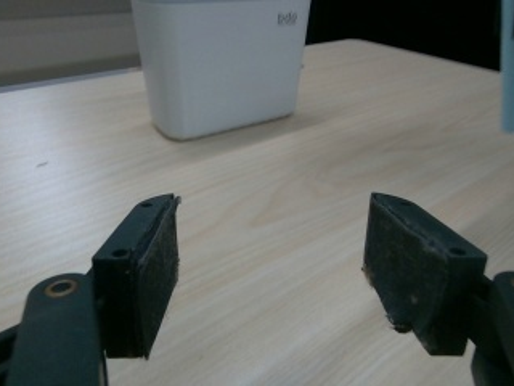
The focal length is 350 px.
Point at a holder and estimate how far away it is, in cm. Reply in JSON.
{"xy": [222, 61], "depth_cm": 28.3}
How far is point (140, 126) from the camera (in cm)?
33.2
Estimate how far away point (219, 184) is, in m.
0.256
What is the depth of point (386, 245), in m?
0.089
